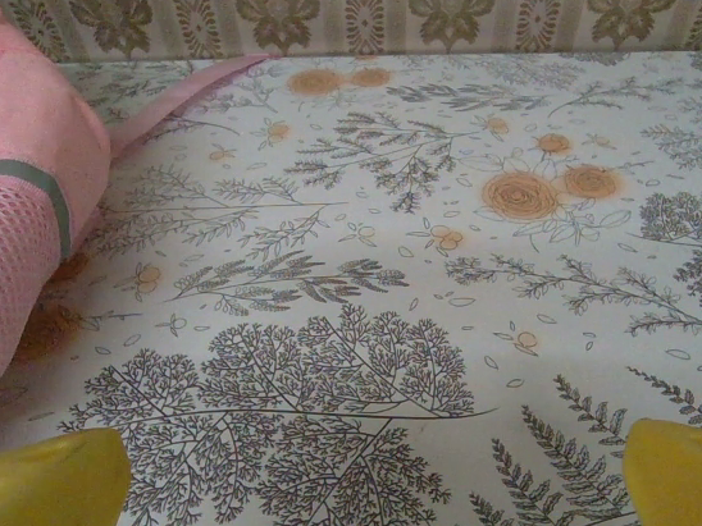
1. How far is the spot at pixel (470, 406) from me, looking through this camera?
Looks like 18.5 centimetres.
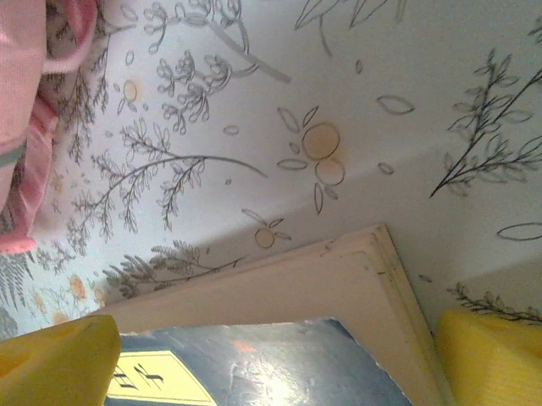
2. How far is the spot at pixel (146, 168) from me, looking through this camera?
Looks like 15.2 centimetres.
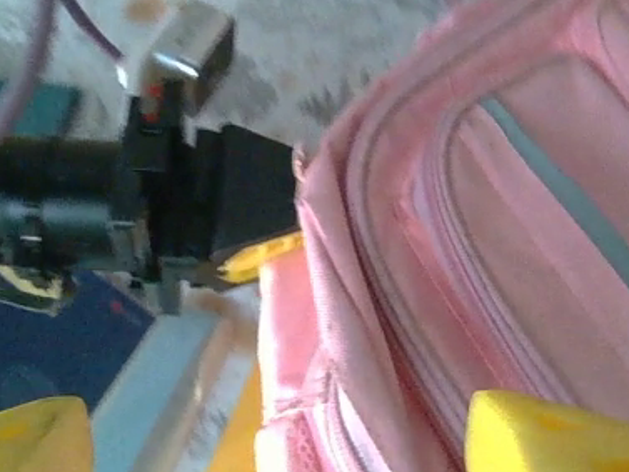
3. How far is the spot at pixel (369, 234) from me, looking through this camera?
Looks like 24.0 centimetres.
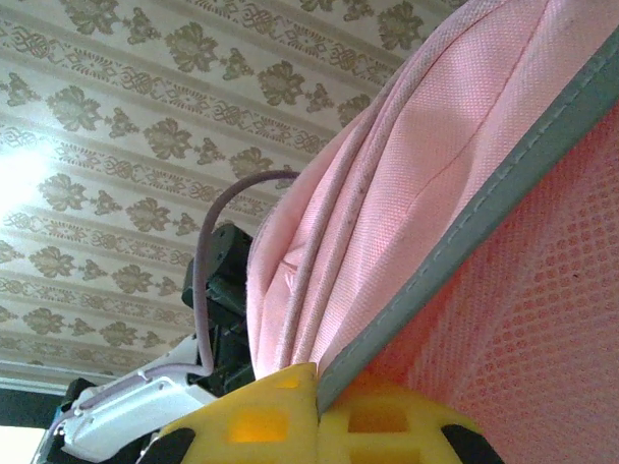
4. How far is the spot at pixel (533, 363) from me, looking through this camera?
Looks like 9.4 centimetres.
